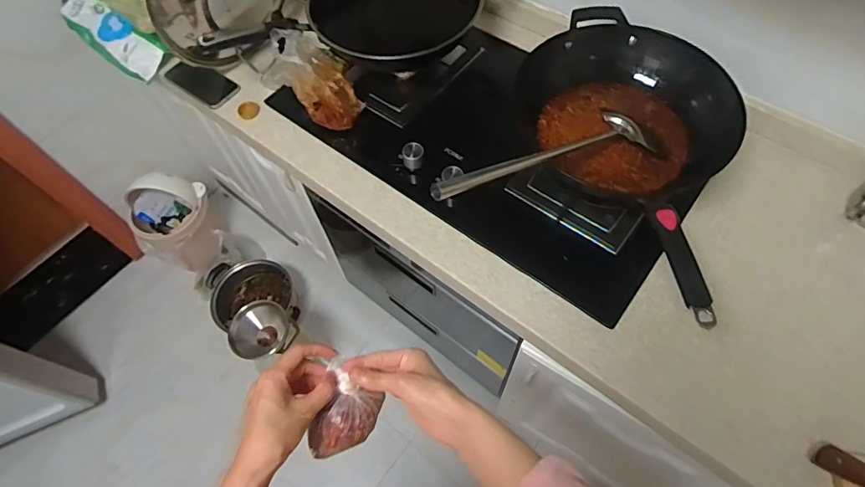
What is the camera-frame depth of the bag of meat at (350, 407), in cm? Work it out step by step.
Edges: (339, 356), (316, 459)
Actual size across the line of sight ≈ 11.5 cm
Size in pixels = sqrt((339 - 316)^2 + (459 - 356)^2) = 106 px
Focal length ≈ 480 px
Depth = focal length * actual size / size in pixels = 480 * 11.5 / 106 = 52.1 cm
